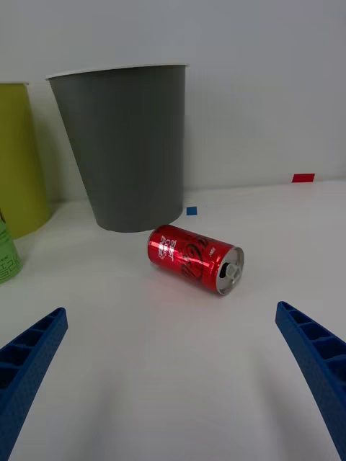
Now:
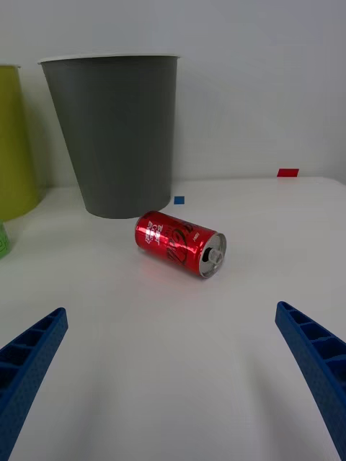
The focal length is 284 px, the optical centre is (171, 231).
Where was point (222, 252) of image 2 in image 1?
[240, 267]
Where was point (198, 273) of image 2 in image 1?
[215, 290]
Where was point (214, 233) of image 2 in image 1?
[231, 247]
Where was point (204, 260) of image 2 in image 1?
[221, 276]
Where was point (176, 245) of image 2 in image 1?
[191, 260]
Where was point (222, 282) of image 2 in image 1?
[241, 299]
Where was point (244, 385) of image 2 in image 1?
[273, 418]
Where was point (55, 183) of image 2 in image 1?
[66, 197]
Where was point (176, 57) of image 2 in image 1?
[184, 66]
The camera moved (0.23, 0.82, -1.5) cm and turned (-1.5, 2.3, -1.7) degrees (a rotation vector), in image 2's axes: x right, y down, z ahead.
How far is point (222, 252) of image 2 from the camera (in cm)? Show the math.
Same point in image 1: (240, 267)
Lens distortion: small
With the camera's turn undone = (240, 267) rotated by (1.5, -2.3, 1.7) degrees = (227, 261)
Shift in y = 261 - 252 = 9 px, too small to triangulate
Estimated depth ~ 33.1 cm
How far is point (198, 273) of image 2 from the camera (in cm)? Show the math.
Same point in image 1: (215, 290)
Lens distortion: small
With the camera's turn undone = (215, 290) rotated by (1.5, -2.3, 1.7) degrees = (202, 283)
Shift in y = 283 - 273 = 10 px
Pixels from centre = 283 - 231 = 52 px
Depth = (focal length * move down - pixels from centre * move ahead) / shift = (284 * 0.82 - 52 * (-1.5)) / 10 = (232.88 - (-78)) / 10 = 310.88 / 10 = 31.1 cm
